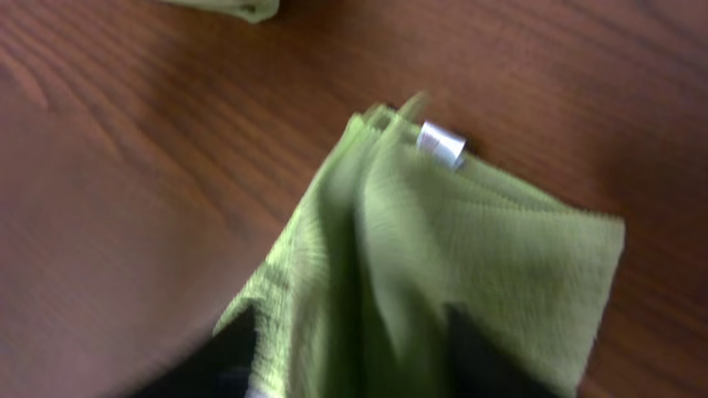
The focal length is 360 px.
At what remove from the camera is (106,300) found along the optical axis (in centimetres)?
20.4

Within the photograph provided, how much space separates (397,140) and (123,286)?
0.176m

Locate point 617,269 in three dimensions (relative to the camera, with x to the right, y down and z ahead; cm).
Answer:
(12.8, 3.4, 17.1)

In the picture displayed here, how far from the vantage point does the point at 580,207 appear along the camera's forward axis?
180 millimetres

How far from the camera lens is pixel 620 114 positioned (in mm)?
188

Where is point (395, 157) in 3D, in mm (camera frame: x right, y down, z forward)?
(23, -21, 185)

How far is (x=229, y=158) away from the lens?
21.4 centimetres

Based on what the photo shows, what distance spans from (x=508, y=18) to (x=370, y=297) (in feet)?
0.592

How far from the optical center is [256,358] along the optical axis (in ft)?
0.259

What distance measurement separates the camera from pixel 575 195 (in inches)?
7.16

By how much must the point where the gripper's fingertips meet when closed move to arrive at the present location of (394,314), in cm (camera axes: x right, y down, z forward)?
(1.9, 1.7, 6.4)

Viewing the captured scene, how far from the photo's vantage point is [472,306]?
0.534 ft

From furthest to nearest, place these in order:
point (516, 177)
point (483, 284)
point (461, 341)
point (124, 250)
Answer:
point (124, 250) > point (516, 177) > point (483, 284) > point (461, 341)

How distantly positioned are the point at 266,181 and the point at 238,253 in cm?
4.3

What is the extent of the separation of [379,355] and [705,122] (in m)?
0.201

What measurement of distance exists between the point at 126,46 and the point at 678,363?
36.0 centimetres

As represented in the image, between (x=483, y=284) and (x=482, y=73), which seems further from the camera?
(x=482, y=73)

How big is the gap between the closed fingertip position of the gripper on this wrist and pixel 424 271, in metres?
0.078

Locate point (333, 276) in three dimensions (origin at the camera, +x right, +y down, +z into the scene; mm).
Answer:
(-8, 38, 170)

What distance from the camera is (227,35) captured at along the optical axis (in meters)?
0.236

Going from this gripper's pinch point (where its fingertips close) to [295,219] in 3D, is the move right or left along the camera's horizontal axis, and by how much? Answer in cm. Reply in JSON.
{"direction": "left", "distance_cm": 3.0}

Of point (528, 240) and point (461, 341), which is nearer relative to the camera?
point (461, 341)

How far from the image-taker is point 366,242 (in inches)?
6.77

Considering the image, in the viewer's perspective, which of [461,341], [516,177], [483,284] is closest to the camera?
[461,341]

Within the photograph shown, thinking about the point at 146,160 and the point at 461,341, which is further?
the point at 146,160

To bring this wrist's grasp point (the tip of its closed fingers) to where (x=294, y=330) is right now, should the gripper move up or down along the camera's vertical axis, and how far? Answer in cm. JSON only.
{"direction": "down", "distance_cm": 2.7}

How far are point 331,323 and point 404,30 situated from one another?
0.174 metres
